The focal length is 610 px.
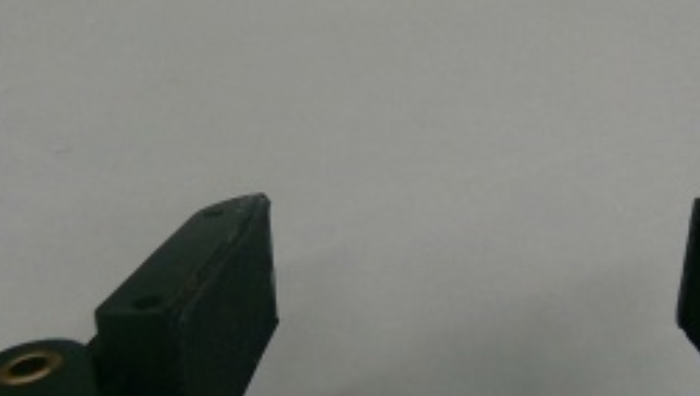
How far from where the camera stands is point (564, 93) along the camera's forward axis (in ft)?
0.798

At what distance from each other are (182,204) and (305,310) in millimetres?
55

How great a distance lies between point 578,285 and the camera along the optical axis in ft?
0.607

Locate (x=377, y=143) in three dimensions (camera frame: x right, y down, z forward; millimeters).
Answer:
(11, -20, 227)

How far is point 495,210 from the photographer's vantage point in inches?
8.08

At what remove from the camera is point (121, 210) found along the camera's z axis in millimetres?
197

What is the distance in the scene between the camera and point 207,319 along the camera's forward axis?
0.076 m

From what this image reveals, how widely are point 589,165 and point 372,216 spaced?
0.084 meters

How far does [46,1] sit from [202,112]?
10.1cm

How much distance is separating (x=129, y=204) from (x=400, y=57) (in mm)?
126

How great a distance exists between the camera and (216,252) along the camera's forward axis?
8.1 centimetres

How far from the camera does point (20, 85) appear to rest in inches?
9.33

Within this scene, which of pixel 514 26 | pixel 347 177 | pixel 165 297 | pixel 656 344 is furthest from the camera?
pixel 514 26

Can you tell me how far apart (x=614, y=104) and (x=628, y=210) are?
2.23 inches

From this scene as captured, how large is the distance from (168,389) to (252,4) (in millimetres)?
245

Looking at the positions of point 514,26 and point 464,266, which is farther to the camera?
point 514,26

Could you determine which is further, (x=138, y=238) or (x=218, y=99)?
(x=218, y=99)

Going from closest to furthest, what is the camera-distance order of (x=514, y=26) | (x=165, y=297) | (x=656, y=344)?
(x=165, y=297), (x=656, y=344), (x=514, y=26)

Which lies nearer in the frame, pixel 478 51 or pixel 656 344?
pixel 656 344

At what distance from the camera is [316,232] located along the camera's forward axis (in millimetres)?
200

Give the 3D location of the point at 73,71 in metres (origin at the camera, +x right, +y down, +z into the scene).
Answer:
(-0.105, -0.049, 0.245)

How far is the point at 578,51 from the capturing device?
0.857 feet

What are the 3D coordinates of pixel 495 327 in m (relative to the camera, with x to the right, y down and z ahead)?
(0.043, 0.039, 0.176)
